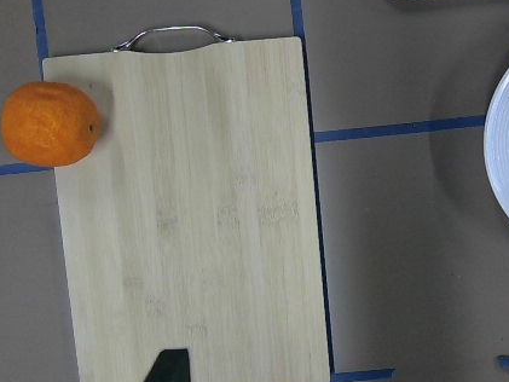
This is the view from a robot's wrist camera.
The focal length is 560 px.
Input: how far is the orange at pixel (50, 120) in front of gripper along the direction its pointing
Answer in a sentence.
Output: Moving straight along its axis, the tool tip reaches the level of the orange at pixel (50, 120) after 30.0 centimetres.
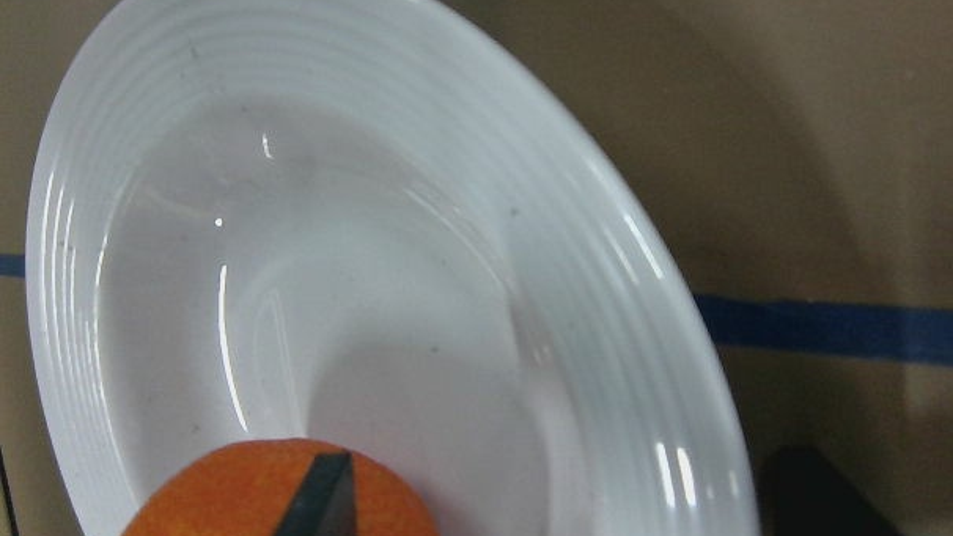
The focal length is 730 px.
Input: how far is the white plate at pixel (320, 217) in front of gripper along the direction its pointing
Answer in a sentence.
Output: Moving straight along its axis, the tool tip reaches the level of the white plate at pixel (320, 217) after 2.9 centimetres.
